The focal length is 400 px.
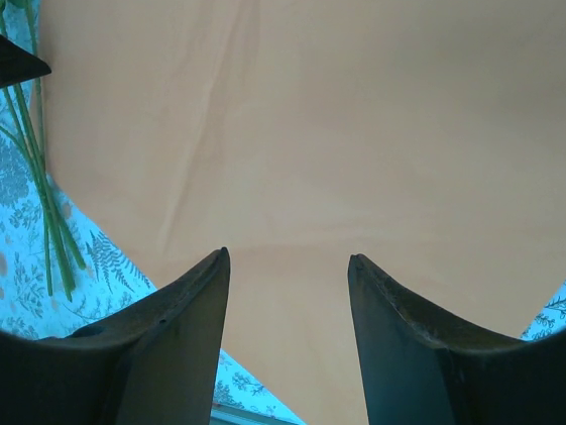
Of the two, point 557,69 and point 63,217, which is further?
point 63,217

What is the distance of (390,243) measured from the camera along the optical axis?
0.858 feet

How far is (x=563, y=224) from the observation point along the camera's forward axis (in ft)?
0.673

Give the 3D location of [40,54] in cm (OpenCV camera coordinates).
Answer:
(-28.6, -18.7, 47.0)

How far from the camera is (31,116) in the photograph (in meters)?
0.502

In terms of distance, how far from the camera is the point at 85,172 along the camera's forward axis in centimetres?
45.3

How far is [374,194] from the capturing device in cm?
26.2

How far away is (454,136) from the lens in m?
0.229

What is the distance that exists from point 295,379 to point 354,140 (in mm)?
198

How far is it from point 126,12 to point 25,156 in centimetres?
26.8

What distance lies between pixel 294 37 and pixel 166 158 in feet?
0.544

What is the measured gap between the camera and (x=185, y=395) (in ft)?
0.296

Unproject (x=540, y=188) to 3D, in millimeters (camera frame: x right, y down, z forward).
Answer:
(139, -13, 209)

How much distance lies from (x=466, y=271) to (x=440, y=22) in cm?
14.7

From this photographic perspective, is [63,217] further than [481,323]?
Yes

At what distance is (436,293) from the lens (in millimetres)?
249

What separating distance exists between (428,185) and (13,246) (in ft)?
1.985

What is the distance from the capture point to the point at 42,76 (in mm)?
474

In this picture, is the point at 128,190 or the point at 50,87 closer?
the point at 128,190

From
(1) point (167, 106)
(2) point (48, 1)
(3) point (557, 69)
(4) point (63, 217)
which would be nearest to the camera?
(3) point (557, 69)

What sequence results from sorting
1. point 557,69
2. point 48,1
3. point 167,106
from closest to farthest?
point 557,69, point 167,106, point 48,1

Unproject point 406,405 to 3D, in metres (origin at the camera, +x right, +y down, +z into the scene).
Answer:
(0.023, 0.036, 0.074)

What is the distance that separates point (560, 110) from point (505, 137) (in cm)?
2.8
